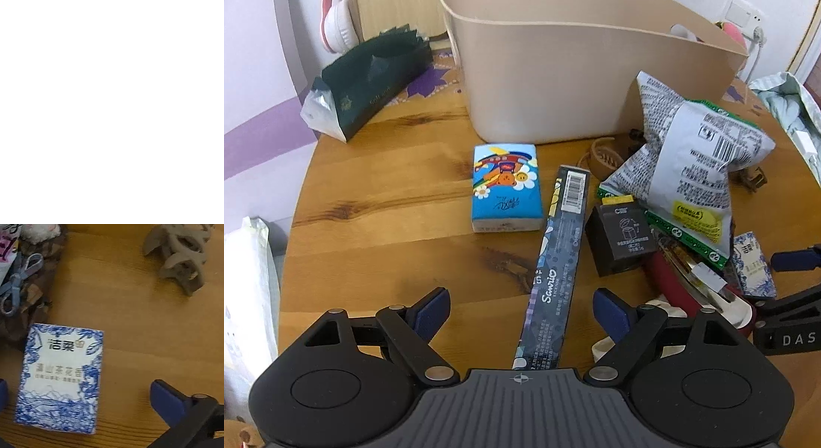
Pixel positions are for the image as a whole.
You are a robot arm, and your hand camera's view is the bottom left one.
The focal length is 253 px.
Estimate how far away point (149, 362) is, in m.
0.164
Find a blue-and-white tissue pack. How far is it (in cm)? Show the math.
Pixel: (63, 379)
Opposite edges: (54, 431), (65, 326)
Span in the image = √((65 - 54)² + (431 - 326)²) = 106 px
Physical span ≈ 5.7 cm
Distance = focal length × physical span / span in the image = 253 × 5.7 / 106 = 13.6 cm
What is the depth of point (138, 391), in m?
0.156
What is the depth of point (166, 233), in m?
0.165
